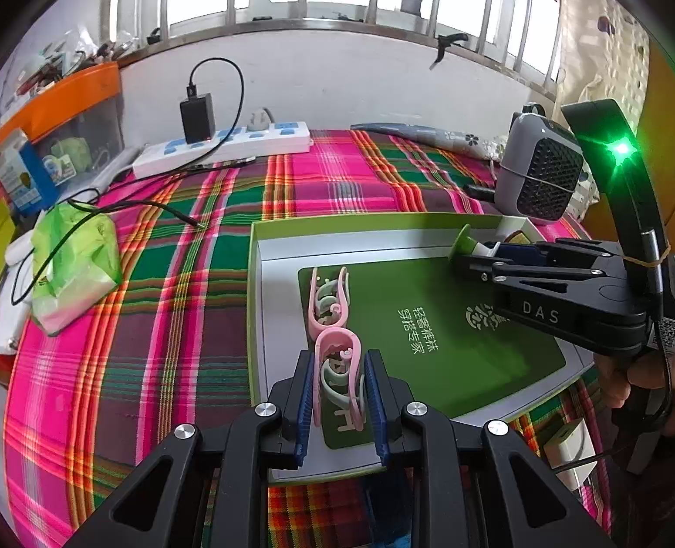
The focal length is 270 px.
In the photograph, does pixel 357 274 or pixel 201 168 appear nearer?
pixel 357 274

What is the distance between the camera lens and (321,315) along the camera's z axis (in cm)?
14.6

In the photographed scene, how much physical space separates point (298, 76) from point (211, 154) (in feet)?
0.94

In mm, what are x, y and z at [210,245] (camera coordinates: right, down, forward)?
(-99, -23, 194)

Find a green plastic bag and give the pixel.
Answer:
(72,262)

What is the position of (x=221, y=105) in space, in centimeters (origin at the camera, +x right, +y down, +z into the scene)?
(-23.3, -34.7, 43.2)

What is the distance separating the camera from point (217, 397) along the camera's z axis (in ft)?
0.40

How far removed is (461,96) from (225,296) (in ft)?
2.18

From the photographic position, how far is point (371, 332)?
6.07 inches

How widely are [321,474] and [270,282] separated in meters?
0.12

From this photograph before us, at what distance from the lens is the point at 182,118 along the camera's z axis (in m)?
0.27

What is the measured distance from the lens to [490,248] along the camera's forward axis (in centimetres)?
18.1

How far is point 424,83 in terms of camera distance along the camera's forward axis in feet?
1.53

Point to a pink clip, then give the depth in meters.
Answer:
(338, 367), 0.119 meters

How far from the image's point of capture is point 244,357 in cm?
13.9

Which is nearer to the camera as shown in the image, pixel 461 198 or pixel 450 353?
pixel 450 353

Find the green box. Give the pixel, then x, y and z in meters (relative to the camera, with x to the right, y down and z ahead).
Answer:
(252, 271), at (-0.046, -0.002, 0.142)

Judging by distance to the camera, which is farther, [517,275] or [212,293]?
[212,293]

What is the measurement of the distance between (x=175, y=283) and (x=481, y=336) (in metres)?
0.22

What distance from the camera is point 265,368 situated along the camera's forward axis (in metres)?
0.13
